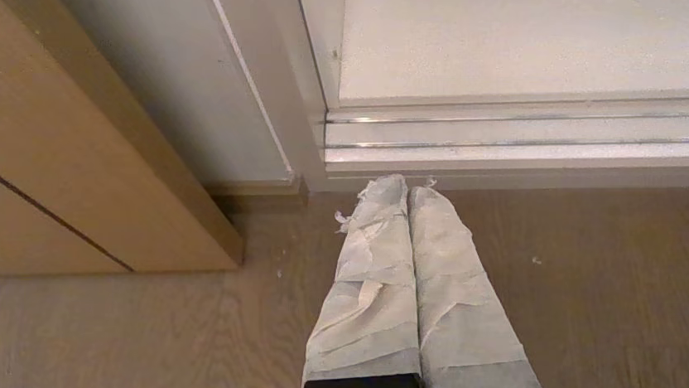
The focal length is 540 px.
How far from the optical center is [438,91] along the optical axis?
769 mm

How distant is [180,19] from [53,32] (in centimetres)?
13.4

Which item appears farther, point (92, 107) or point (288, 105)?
point (288, 105)

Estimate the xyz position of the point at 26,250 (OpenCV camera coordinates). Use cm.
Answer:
(-38.0, 6.8, 63.9)

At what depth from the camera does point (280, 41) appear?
0.505m

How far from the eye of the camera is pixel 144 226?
0.581 meters

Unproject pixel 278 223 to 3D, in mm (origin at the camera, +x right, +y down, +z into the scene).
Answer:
(-90, 41, 746)

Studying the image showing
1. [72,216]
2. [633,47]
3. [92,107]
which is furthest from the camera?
[633,47]

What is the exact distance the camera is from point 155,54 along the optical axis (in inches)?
19.89

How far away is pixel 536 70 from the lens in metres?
0.769

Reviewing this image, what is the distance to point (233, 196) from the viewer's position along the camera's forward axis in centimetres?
74.2

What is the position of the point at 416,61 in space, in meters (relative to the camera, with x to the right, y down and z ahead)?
(0.107, -0.192, 0.789)

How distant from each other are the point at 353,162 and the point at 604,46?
0.402 metres

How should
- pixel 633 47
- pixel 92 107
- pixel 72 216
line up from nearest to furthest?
1. pixel 92 107
2. pixel 72 216
3. pixel 633 47

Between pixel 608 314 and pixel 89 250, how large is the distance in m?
0.637

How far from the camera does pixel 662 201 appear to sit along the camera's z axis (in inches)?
27.99

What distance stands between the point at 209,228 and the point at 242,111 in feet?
0.443

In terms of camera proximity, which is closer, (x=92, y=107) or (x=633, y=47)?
(x=92, y=107)

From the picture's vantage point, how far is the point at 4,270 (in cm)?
70.3

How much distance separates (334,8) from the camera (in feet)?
2.344

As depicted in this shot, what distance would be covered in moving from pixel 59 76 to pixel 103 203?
0.192m

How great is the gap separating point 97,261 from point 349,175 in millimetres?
346
